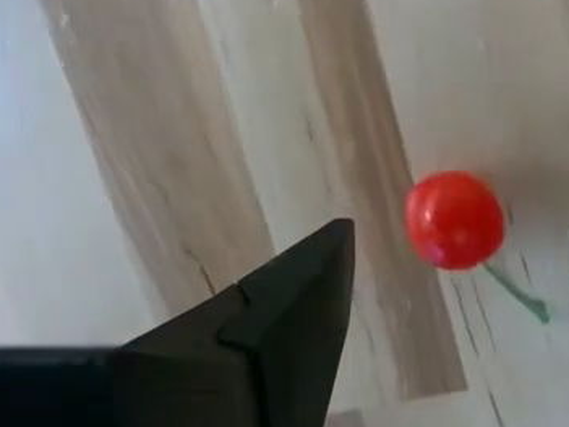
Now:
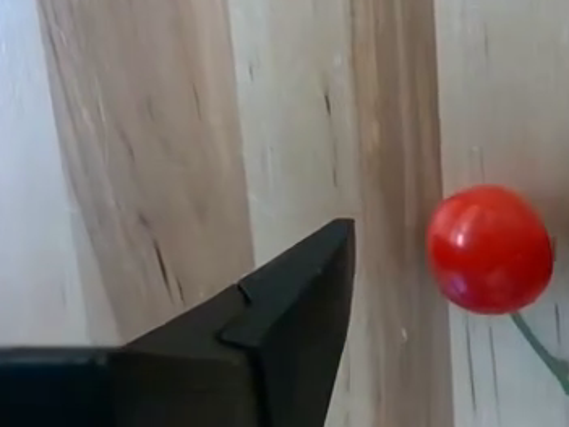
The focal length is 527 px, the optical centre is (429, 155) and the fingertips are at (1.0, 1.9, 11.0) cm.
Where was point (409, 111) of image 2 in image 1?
[374, 126]
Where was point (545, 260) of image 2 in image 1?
[499, 219]
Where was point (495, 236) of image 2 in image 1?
[457, 208]
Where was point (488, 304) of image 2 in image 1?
[462, 262]
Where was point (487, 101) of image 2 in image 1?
[431, 104]
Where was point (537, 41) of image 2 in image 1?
[459, 49]
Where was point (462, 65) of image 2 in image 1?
[406, 82]
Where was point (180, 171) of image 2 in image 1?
[208, 208]
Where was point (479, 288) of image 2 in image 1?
[452, 251]
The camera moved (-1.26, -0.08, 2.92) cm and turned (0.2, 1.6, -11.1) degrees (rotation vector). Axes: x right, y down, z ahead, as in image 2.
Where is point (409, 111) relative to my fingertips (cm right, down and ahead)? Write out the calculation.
Same point in image 1: (374, 126)
Lens distortion: small
Without the rotation = (374, 126) rotated by (-0.2, -1.6, 11.1) degrees = (366, 116)
Shift in x = 366 - 409 = -43 px
Pixels from centre = 366 - 429 = -63 px
Depth = (focal length · move right - pixels from centre · move ahead) / shift = (527 · (-1.26) - (-63) · 2.92) / (-43) = (-664.02 - (-183.96)) / (-43) = -480.06 / (-43) = 11.2 cm
Right of the camera = (x - centre x) · depth / focal length = (409 - 429) · 11.2 / 527 = -0.4 cm
Down from the camera = (y - centre y) · depth / focal length = (111 - 155) · 11.2 / 527 = -0.9 cm
Offset = (right, down, depth) - fingertips = (-0.4, -0.9, 11.2) - (1.0, 1.9, 11.0) = (-1.4, -2.8, 0.2) cm
Is that point where the fingertips would close? no
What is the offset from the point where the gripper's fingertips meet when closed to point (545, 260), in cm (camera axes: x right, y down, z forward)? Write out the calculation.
Same point in image 1: (499, 219)
Lens distortion: small
Without the rotation = (499, 219) rotated by (-0.2, -1.6, 11.1) degrees = (470, 231)
Shift in x = 470 - 545 = -75 px
Pixels from centre = 470 - 429 = 41 px
Depth = (focal length · move right - pixels from centre · move ahead) / shift = (527 · (-1.26) - 41 · 2.92) / (-75) = (-664.02 - 119.72) / (-75) = -783.74 / (-75) = 10.4 cm
Right of the camera = (x - centre x) · depth / focal length = (545 - 429) · 10.4 / 527 = 2.3 cm
Down from the camera = (y - centre y) · depth / focal length = (260 - 155) · 10.4 / 527 = 2.1 cm
Offset = (right, down, depth) - fingertips = (2.3, 2.1, 10.4) - (1.0, 1.9, 11.0) = (1.3, 0.2, -0.6) cm
Is that point where the fingertips would close? yes
